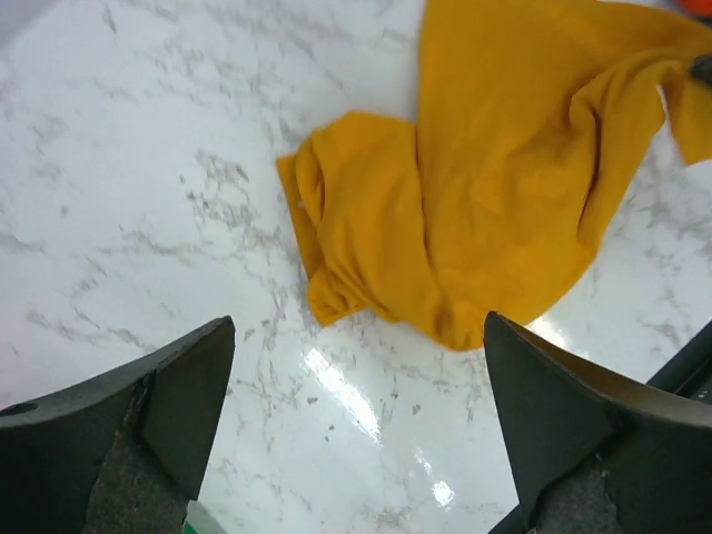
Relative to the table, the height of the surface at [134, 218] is 0 mm.
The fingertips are 290 mm off the table.
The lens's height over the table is 440 mm.
